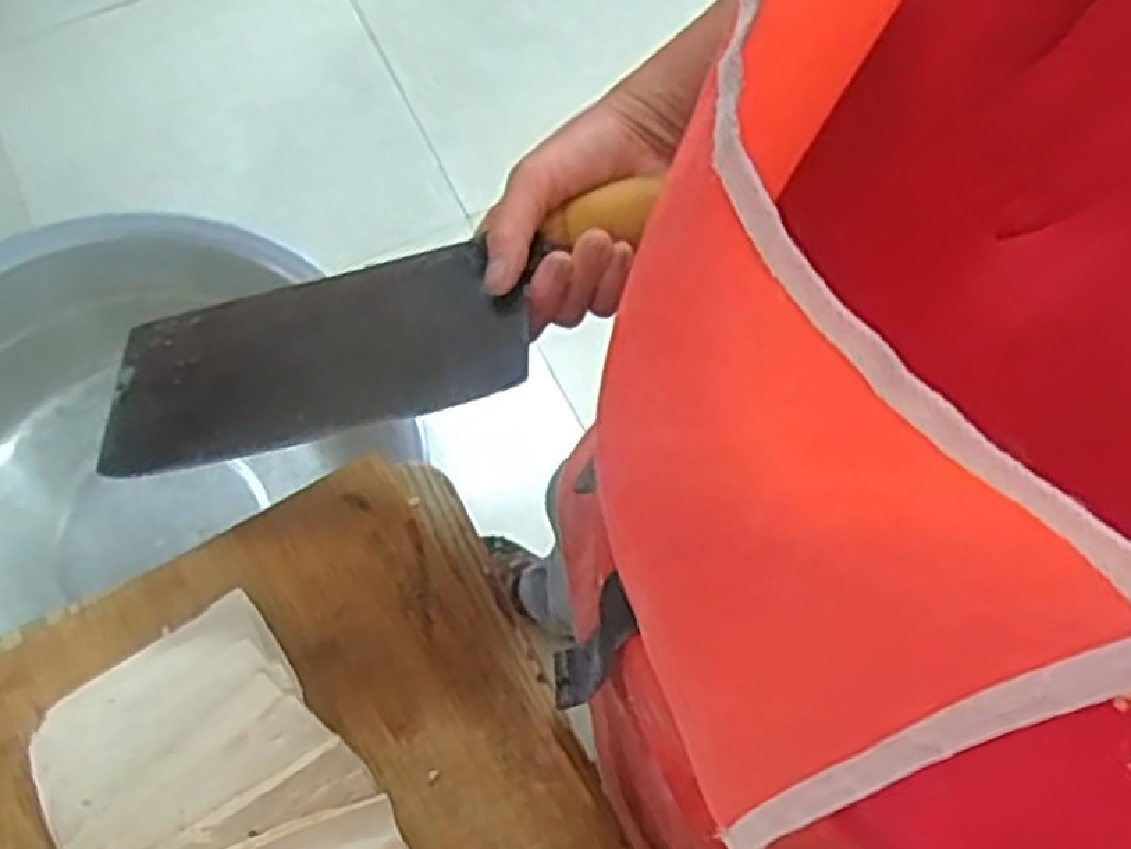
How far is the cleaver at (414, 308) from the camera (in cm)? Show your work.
Edge pixels: (112, 402), (636, 242)
Real size ≈ 26.7 cm
Apparent size = √((636 - 112)² + (402 - 242)²) = 548 px
Focal length ≈ 1020 px
Depth = focal length · real size / apparent size = 1020 · 26.7 / 548 = 49.7 cm
